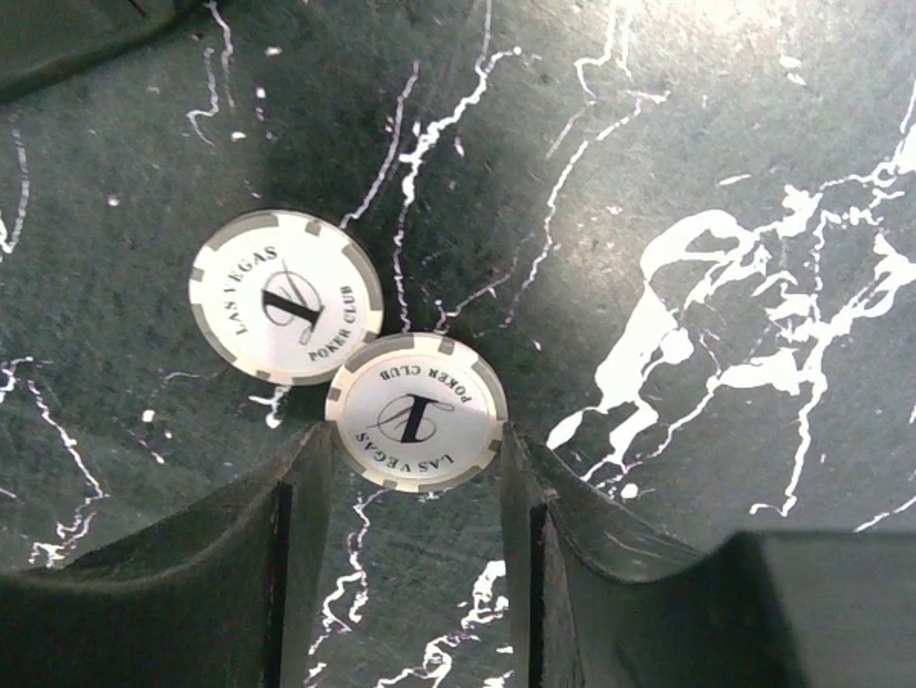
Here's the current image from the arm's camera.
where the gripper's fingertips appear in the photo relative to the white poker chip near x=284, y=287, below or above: below
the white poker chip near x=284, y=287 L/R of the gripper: left
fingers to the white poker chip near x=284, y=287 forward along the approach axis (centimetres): 1.8
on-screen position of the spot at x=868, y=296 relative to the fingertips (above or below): above
